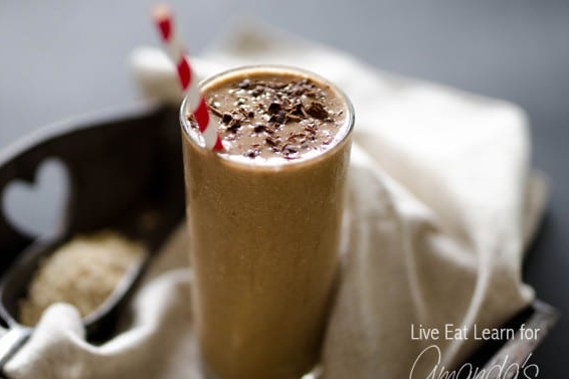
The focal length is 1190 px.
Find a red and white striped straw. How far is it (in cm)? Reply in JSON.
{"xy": [186, 76], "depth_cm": 47.7}
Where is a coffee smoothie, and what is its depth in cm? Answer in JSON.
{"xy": [264, 223], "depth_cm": 50.6}
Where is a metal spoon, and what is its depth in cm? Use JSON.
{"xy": [19, 331], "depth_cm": 54.7}
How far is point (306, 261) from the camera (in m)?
0.526
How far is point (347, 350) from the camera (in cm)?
56.2
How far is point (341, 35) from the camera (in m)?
0.810
